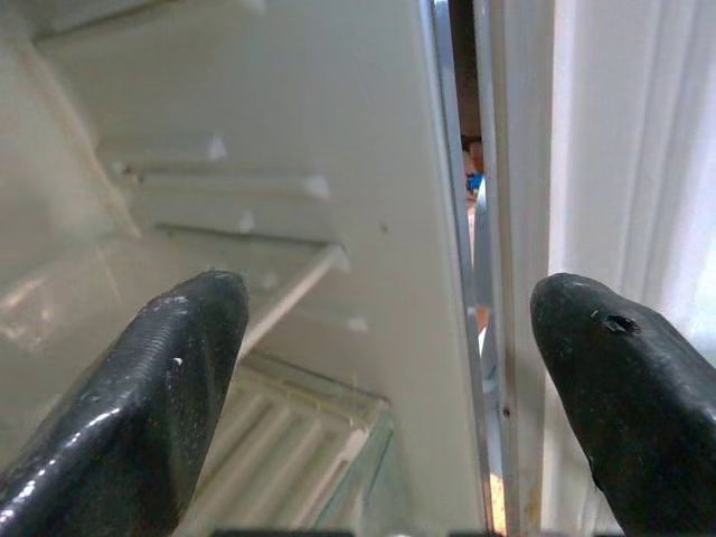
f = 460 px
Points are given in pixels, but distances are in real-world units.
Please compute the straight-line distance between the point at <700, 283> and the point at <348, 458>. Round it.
My estimate is 0.29 m.

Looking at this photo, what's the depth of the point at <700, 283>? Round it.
Its depth is about 0.22 m.

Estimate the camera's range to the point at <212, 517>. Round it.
It's 0.34 m away.

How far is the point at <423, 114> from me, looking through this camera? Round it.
Roughly 0.24 m from the viewpoint.

